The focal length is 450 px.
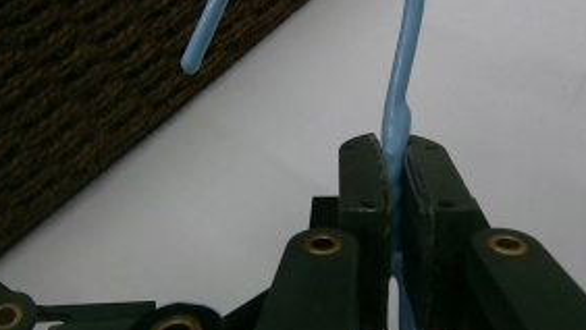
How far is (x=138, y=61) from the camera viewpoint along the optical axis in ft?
0.79

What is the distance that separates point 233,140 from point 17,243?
0.12 m

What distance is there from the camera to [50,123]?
0.23 meters

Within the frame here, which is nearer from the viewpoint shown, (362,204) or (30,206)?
(362,204)

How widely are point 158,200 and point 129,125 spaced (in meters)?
0.05

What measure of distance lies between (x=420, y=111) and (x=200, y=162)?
4.59 inches

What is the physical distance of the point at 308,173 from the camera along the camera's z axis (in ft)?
0.71

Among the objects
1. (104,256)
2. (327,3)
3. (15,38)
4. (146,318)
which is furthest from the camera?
(327,3)

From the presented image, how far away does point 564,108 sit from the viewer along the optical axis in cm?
18.6

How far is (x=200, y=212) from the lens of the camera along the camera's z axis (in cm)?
22.4

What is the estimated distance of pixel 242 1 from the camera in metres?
0.26

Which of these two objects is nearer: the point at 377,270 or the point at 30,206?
the point at 377,270

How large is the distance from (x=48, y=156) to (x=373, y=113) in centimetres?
16.0

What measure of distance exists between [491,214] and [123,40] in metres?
0.19

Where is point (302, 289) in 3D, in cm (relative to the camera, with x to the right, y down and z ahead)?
(0.1, 1.6, 6.1)

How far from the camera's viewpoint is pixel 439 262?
73 millimetres

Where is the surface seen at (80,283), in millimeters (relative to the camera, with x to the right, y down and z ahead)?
(-97, 54, 224)

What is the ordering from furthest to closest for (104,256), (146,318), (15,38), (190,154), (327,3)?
1. (327,3)
2. (190,154)
3. (104,256)
4. (15,38)
5. (146,318)

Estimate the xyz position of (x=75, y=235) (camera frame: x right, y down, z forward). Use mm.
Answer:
(-108, 35, 244)

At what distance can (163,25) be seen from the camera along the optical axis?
24.2 cm

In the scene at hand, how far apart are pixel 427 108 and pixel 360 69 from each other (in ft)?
0.16

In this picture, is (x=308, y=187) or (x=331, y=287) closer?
(x=331, y=287)

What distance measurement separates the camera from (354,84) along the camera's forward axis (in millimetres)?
240
